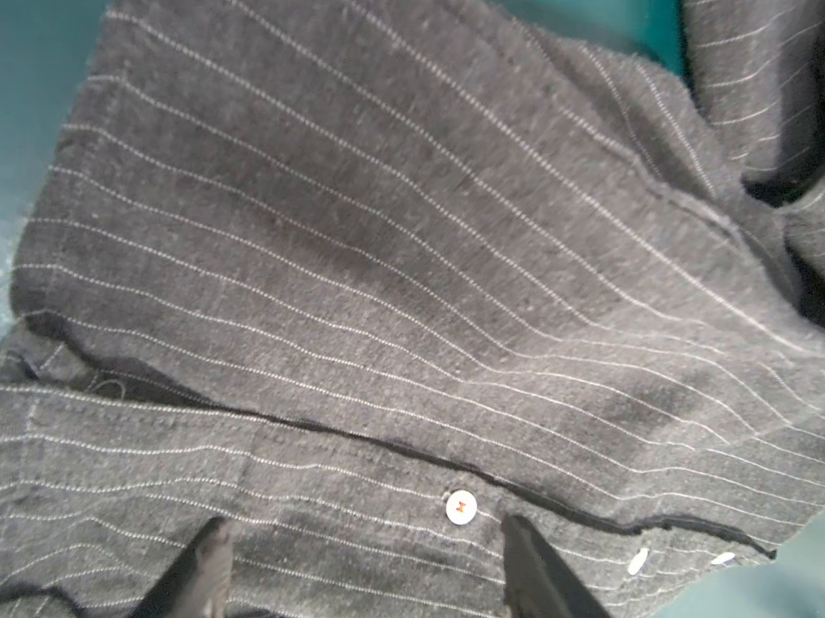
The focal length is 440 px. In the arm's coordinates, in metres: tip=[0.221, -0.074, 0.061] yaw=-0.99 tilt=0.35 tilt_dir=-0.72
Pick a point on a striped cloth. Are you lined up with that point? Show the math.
Striped cloth: at (404, 259)
Spot straight below the gripper: (307, 412)
Offset right in the picture ≈ 0.027 m
Offset up in the picture ≈ 0.048 m
Picture right, in the arm's axes = (cos(yaw), sin(yaw)) = (cos(-0.99), sin(-0.99)) = (0.549, -0.836)
Picture up, in the arm's axes = (-sin(yaw), cos(yaw)) = (0.836, 0.549)
Move = offset right * picture right + offset up * picture up = 0.027 * (0.549, -0.836) + 0.048 * (0.836, 0.549) = (0.055, 0.004) m
New position = tip + move = (0.221, -0.074) + (0.055, 0.004) = (0.276, -0.070) m
Distance to move = sqrt(0.055^2 + 0.004^2) = 0.055 m
Lined up (within 0.02 m)? 0.055 >= 0.02, so no
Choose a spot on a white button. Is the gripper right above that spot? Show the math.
White button: at (461, 502)
Spot straight below the gripper: (307, 412)
Offset right in the picture ≈ 0.050 m
Offset up in the picture ≈ -0.038 m
Picture right, in the arm's axes = (cos(yaw), sin(yaw)) = (cos(-0.99), sin(-0.99)) = (0.549, -0.836)
Picture up, in the arm's axes = (-sin(yaw), cos(yaw)) = (0.836, 0.549)
Move = offset right * picture right + offset up * picture up = 0.050 * (0.549, -0.836) + (-0.038) * (0.836, 0.549) = (-0.004, -0.063) m
New position = tip + move = (0.221, -0.074) + (-0.004, -0.063) = (0.217, -0.137) m
Distance to move = sqrt((-0.004)^2 + (-0.063)^2) = 0.063 m
Lined up (within 0.02 m)? 0.063 >= 0.02, so no
